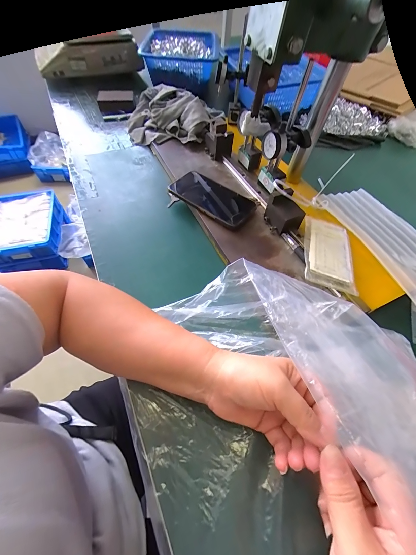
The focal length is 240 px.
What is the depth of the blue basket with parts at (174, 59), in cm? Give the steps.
Edges: (138, 53), (219, 53)
Actual size ≈ 24.5 cm
Apparent size = 219 - 138 = 81 px
Depth = focal length * actual size / apparent size = 240 * 24.5 / 81 = 72.6 cm
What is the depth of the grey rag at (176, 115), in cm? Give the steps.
Edges: (127, 121), (225, 118)
Actual size ≈ 24.1 cm
Apparent size = sqrt((225 - 127)^2 + (121 - 118)^2) = 98 px
Depth = focal length * actual size / apparent size = 240 * 24.1 / 98 = 59.0 cm
